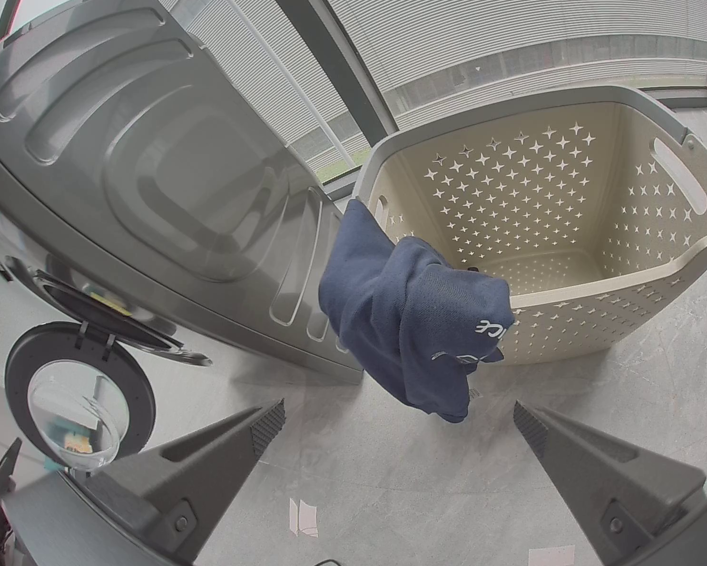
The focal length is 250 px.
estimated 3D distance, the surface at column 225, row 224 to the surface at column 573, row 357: 59.5 centimetres
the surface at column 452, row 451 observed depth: 37.2 centimetres
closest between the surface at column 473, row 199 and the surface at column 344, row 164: the surface at column 473, row 199
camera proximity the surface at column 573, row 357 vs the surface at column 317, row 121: the surface at column 573, row 357
